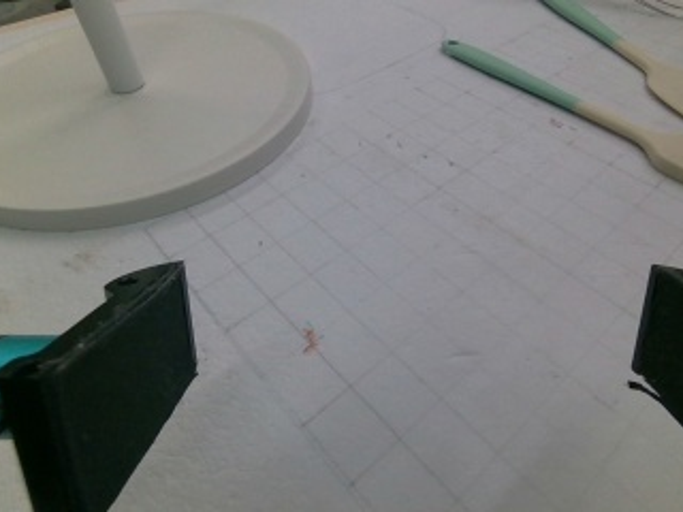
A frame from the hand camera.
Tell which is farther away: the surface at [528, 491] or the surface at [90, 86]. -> I think the surface at [90, 86].
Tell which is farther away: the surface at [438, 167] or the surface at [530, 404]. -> I think the surface at [438, 167].
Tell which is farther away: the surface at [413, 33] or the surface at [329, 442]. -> I think the surface at [413, 33].
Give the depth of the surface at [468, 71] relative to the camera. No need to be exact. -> It's about 294 millimetres away.
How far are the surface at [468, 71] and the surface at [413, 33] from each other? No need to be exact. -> Approximately 66 millimetres.
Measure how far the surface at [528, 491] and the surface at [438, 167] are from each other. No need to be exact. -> approx 152 millimetres
